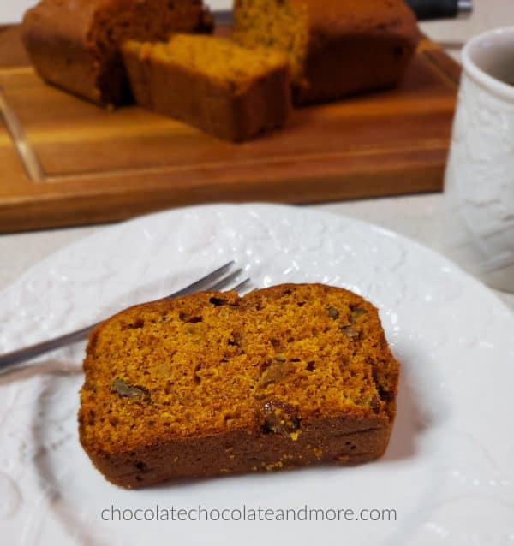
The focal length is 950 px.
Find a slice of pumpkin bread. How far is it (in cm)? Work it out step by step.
Location: (238, 384)
Endpoints: (81, 402), (397, 366)
Apparent size = √((397 − 81)² + (402 − 366)²) = 318 px
Physical size ≈ 10.5 cm
Depth = focal length × physical size ÷ apparent size = 950 × 10.5 ÷ 318 = 31.4 cm
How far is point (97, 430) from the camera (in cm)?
30.4
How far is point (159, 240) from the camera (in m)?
0.39
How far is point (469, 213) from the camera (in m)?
0.39
